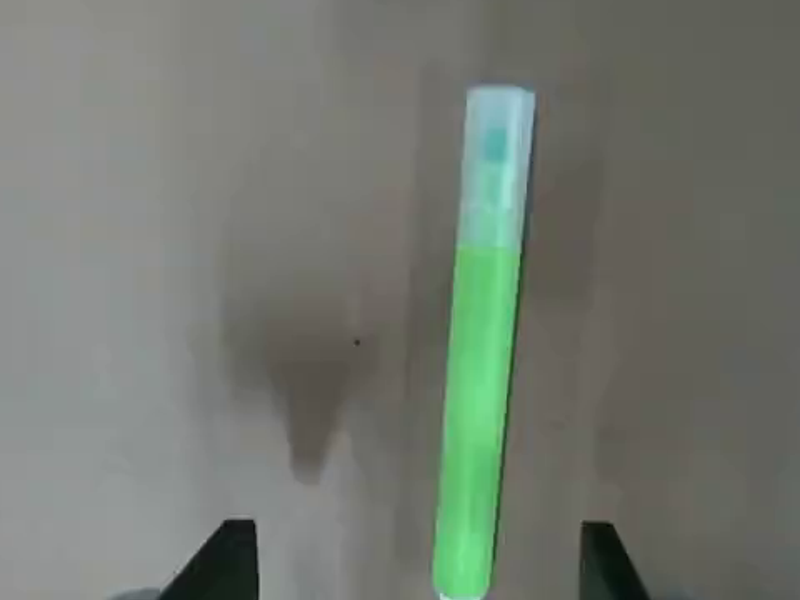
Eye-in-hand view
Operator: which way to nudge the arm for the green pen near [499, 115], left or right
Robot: right
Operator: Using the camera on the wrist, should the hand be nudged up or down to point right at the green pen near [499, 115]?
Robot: up
